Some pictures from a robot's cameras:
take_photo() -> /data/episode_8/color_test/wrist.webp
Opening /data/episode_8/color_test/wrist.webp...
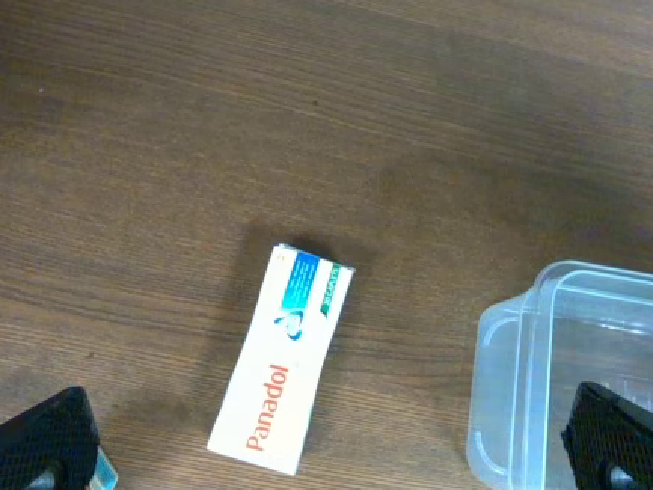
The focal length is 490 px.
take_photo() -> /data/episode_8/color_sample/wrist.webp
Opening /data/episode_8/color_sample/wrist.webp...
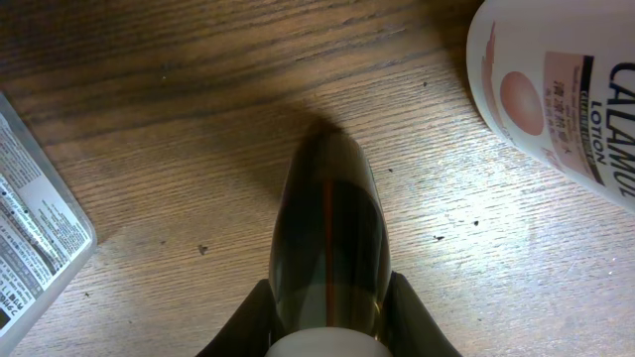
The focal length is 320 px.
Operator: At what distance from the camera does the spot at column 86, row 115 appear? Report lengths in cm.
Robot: 13.0 cm
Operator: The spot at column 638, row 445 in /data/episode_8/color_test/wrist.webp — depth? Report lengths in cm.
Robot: 7.3 cm
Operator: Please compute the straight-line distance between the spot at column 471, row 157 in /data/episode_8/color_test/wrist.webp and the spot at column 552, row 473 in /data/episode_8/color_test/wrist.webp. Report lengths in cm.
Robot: 22.2 cm
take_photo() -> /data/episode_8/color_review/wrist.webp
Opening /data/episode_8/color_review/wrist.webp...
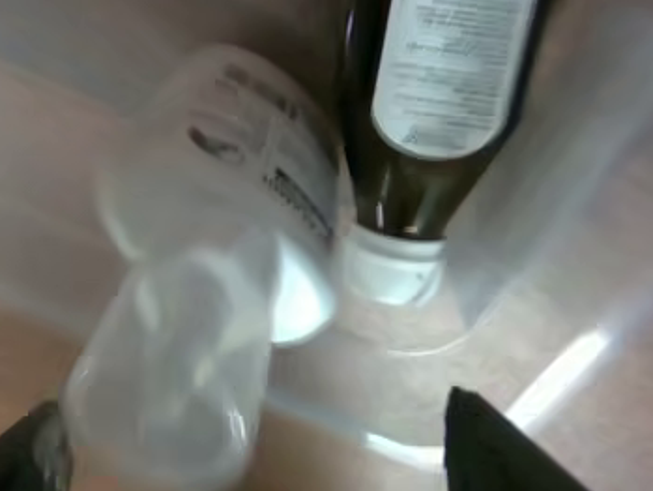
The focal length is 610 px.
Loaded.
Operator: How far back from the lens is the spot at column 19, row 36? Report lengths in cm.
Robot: 20.2 cm
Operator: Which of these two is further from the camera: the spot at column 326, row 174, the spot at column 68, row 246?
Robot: the spot at column 68, row 246
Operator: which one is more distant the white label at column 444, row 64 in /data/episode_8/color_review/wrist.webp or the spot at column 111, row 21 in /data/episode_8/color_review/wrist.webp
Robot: the spot at column 111, row 21 in /data/episode_8/color_review/wrist.webp
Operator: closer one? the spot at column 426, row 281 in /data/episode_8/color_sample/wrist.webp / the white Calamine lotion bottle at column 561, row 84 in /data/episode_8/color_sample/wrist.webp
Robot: the white Calamine lotion bottle at column 561, row 84 in /data/episode_8/color_sample/wrist.webp
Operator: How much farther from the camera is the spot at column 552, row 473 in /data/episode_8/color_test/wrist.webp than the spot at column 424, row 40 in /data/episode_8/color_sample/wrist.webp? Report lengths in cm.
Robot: 19.0 cm
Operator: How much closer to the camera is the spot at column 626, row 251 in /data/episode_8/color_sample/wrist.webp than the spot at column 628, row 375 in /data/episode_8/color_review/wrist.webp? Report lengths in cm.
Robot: 10.0 cm
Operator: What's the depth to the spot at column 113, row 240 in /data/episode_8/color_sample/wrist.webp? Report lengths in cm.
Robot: 15.6 cm
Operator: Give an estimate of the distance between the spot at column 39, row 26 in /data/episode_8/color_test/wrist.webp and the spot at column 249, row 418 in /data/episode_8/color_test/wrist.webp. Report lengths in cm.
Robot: 30.6 cm
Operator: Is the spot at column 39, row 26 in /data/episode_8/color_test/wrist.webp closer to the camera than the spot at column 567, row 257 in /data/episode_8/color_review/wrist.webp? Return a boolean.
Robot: false
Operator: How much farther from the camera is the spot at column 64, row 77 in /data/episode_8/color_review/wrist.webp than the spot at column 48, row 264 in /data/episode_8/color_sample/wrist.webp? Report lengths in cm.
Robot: 8.9 cm
